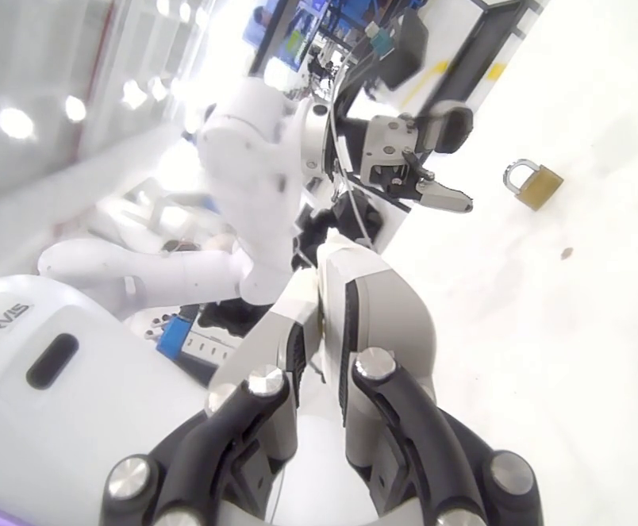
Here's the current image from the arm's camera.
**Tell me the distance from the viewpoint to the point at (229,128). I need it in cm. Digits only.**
37.6

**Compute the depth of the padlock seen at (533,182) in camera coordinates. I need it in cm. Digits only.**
42.5

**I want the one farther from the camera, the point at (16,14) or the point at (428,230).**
point at (16,14)

